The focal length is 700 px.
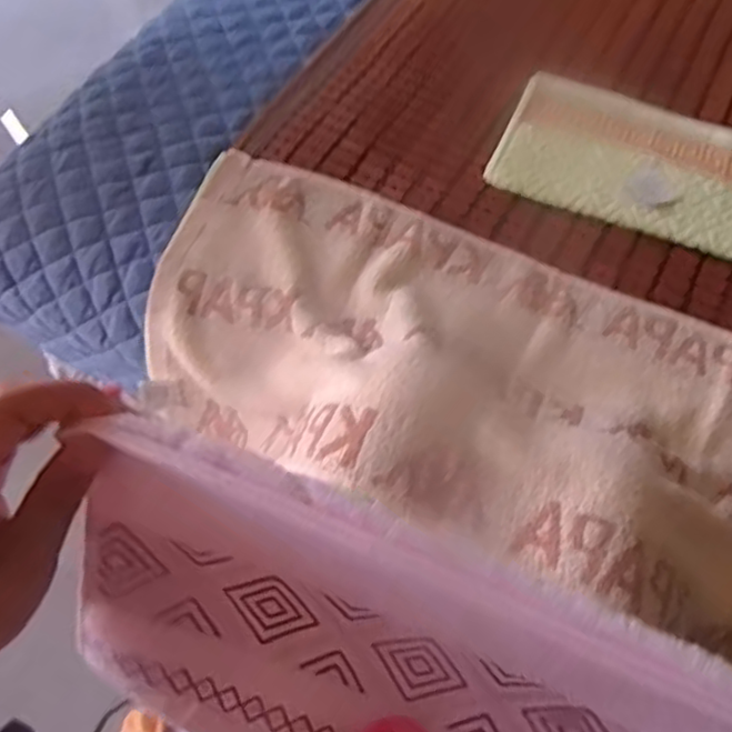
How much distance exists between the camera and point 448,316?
1.996 ft

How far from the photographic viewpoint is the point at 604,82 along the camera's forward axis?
0.742 metres

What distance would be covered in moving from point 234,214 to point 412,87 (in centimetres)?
24.8

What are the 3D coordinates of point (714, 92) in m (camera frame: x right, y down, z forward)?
(0.385, -0.302, 0.731)

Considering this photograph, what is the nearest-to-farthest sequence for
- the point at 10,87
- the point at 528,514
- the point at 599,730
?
the point at 599,730, the point at 528,514, the point at 10,87

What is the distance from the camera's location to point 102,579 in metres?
0.331

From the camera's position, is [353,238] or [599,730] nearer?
[599,730]

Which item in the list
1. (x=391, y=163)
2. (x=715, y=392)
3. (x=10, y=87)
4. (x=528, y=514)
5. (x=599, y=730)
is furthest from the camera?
(x=10, y=87)

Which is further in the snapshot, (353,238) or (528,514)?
(353,238)

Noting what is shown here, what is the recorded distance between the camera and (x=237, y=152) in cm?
69.8

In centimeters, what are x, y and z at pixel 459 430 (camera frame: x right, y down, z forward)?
(6.6, 4.4, 48.1)

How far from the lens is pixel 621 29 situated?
790 millimetres

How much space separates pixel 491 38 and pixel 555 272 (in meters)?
0.330

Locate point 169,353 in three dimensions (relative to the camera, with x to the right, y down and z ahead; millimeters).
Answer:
(-170, -11, 645)

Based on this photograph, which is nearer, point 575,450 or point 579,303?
point 575,450

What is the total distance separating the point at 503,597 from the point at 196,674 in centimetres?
16.3

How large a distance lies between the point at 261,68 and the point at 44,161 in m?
0.243

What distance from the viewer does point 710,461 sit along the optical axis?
53.5 centimetres

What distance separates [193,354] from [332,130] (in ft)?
0.898

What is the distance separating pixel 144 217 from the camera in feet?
2.279

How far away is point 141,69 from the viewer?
2.554 ft

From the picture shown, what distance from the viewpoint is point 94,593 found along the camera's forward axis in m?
0.334

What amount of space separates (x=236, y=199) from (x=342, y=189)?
0.100 metres
